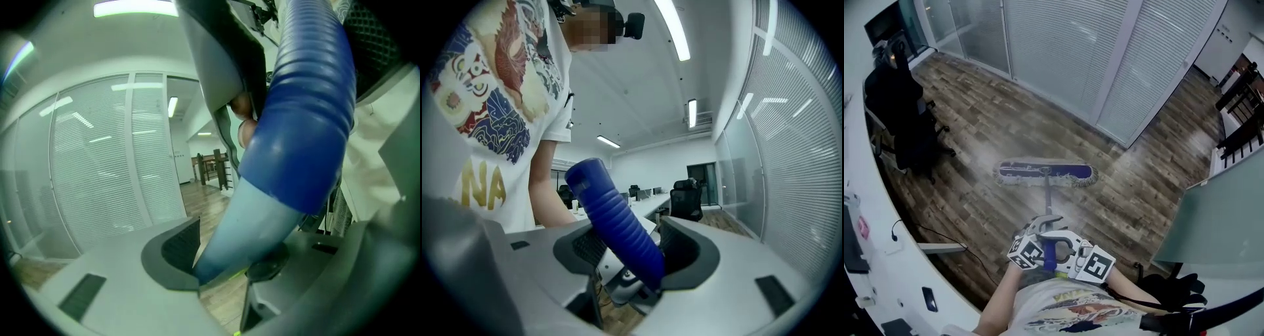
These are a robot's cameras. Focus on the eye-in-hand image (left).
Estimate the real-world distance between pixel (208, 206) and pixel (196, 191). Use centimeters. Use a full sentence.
Between pixel (208, 206) and pixel (196, 191), the distance is 146.0cm.
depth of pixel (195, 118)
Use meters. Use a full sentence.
The distance between the lens and pixel (195, 118) is 3.821m.
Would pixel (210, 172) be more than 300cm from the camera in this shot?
Yes.
